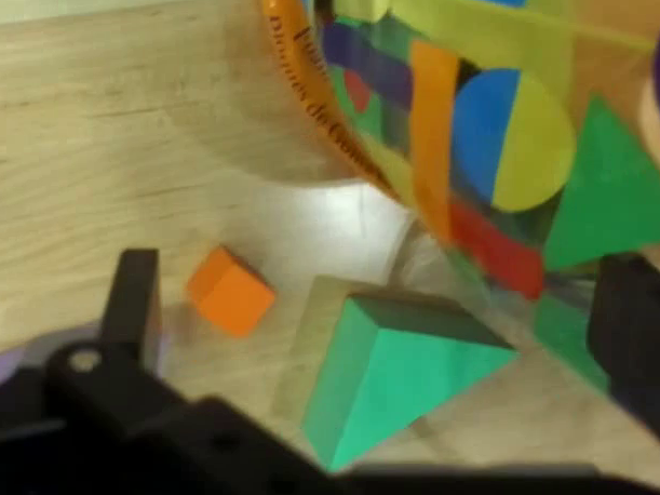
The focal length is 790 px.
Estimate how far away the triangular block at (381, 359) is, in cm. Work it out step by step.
Real size ≈ 8.7 cm
Edge pixels: (308, 406), (462, 309)
Apparent size = √((462 - 308)² + (406 - 309)²) = 182 px
Depth = focal length · real size / apparent size = 790 · 8.7 / 182 = 37.8 cm
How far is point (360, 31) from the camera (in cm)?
23.1
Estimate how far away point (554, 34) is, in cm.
17.6
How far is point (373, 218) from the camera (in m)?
0.361
